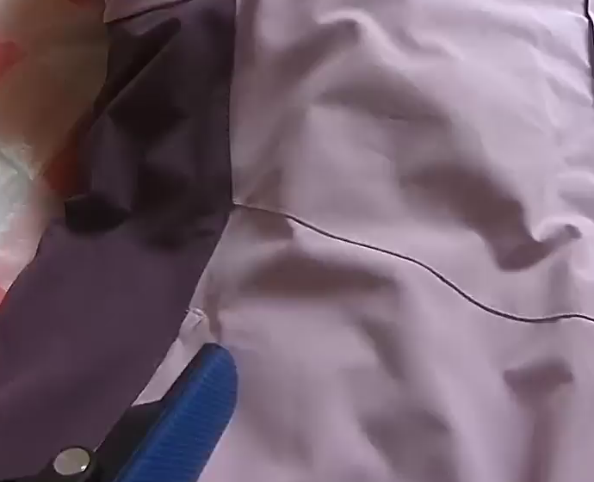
What distance separates the spot at 292,324 from the camera? Measure in m. Format: JSON
=> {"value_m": 0.191}
For the log: distance between the spot at 561,464 and the spot at 583,397? Measure in m. Format: JSON
=> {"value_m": 0.025}
What depth would a depth sensor at the camera report for the spot at 28,457? Measure in m. Format: JSON
=> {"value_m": 0.171}
